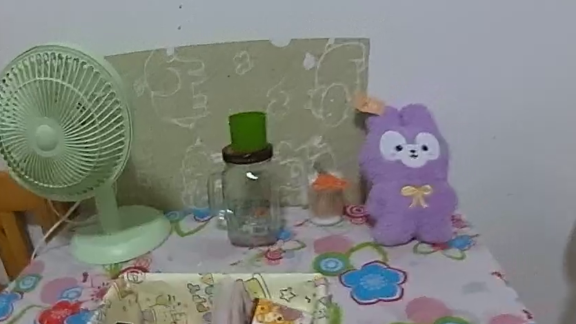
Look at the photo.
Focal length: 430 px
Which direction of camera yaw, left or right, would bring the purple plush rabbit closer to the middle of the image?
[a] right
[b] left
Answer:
[a] right
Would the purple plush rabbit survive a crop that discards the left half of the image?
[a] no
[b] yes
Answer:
[b] yes
